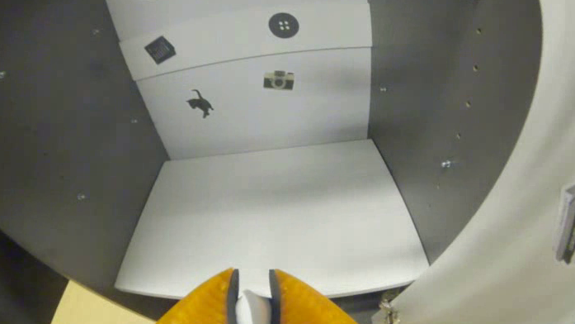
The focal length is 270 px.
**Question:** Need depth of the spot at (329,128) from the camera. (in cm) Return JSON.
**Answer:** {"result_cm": 43.0}

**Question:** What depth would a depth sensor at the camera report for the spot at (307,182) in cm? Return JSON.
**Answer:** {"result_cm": 35.8}

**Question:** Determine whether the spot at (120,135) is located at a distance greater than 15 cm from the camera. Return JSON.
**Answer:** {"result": true}

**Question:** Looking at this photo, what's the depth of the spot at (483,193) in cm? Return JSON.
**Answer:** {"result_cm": 15.8}

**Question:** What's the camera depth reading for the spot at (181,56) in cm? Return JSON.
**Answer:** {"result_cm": 33.7}

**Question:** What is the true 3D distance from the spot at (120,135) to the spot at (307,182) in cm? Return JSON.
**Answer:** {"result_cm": 26.2}

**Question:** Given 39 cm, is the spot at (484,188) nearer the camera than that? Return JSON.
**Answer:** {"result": true}

